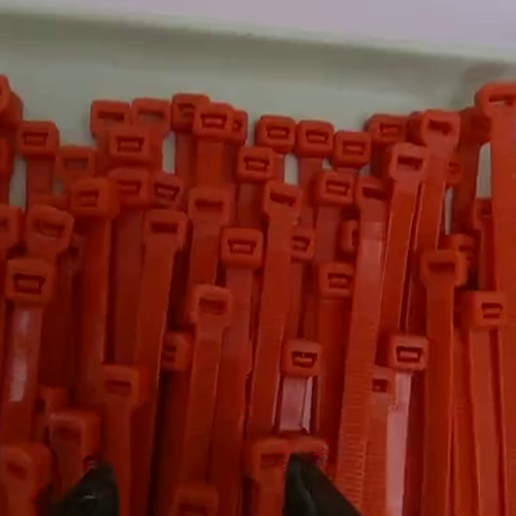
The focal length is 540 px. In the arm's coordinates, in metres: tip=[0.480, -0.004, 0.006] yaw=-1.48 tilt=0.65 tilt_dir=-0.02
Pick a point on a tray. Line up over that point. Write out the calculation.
Tray: pixel (64, 61)
Where the gripper would land: (196, 476)
Error right in the picture ≈ -0.031 m
Error up in the picture ≈ 0.095 m
Picture right, in the arm's axes = (cos(yaw), sin(yaw)) = (cos(-1.48), sin(-1.48)) = (0.091, -0.996)
Picture up, in the arm's axes = (-sin(yaw), cos(yaw)) = (0.996, 0.091)
Move = error right * picture right + error up * picture up = -0.031 * (0.091, -0.996) + 0.095 * (0.996, 0.091) = (0.092, 0.040) m
New position = tip + move = (0.480, -0.004) + (0.092, 0.040) = (0.572, 0.036) m
Length of the move = sqrt(0.092^2 + 0.040^2) = 0.100 m
Lined up already (within 0.02 m)? 0.100 >= 0.02, so no
